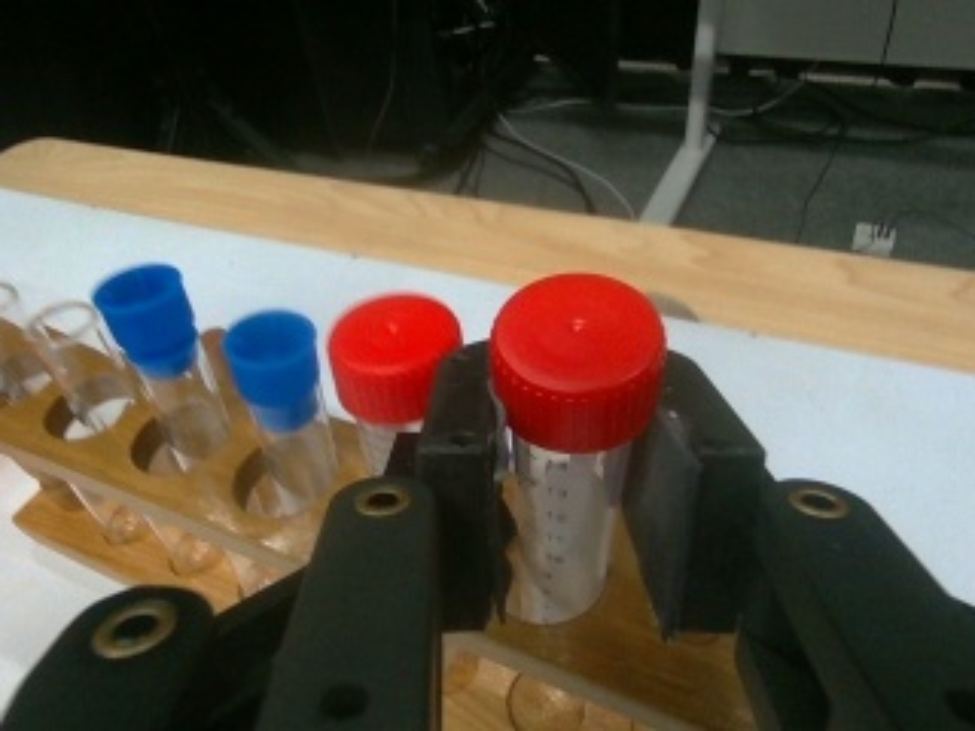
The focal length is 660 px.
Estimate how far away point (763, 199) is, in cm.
147.2
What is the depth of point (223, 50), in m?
1.396
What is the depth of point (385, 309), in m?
0.107
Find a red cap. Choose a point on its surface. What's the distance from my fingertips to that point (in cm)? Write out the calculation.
Where the fingertips would meet: at (547, 403), depth: about 11.2 cm
Red cap: at (580, 339), depth: about 7.6 cm
Ahead = object depth - fingertip depth = 7.6 - 11.2 = -3.6 cm
Right of the fingertips: about 0.1 cm
Down from the fingertips: about -0.9 cm
Distance = sqrt(ahead^2 + right^2 + down^2) = sqrt((-3.6)^2 + 0.1^2 + (-0.9)^2) = 3.7 cm
